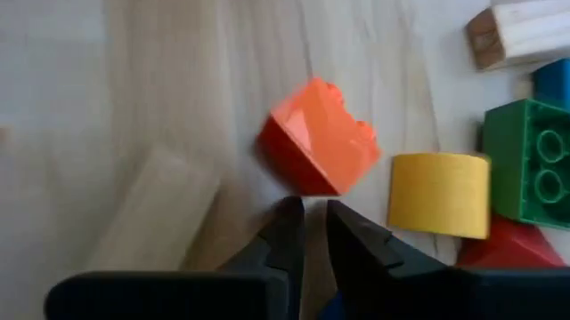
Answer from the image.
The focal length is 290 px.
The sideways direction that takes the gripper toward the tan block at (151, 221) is left.
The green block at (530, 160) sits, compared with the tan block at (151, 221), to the right in the photo.
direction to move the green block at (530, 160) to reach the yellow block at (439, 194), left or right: left
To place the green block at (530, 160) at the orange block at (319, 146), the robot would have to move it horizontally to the left in the image.
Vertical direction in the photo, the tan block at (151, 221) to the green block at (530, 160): up.
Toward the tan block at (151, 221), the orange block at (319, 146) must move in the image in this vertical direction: down.
